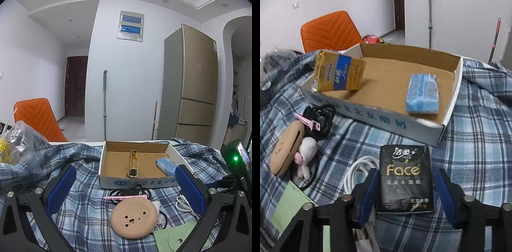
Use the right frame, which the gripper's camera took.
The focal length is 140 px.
Input: Give the depth of the orange chair at 330,31 relative to the camera. Use mm.
Output: 685
Input: If I drew a straight line from the orange chair at 330,31 to the pink clip at 308,122, how long would it be (mm)?
Output: 843
Input: How far is the small plush toy at 305,156 to the gold tissue pack at 340,73 (mm)?
Output: 122
Input: What's the distance to the plaid cloth at 496,154 from the camera position (mm)?
Output: 126
Input: camera to the blue tissue pack at 423,94 distance pls
Use mm.
Output: 168
Input: Depth estimate for the pink clip at 308,122, please. Use mm.
Output: 167
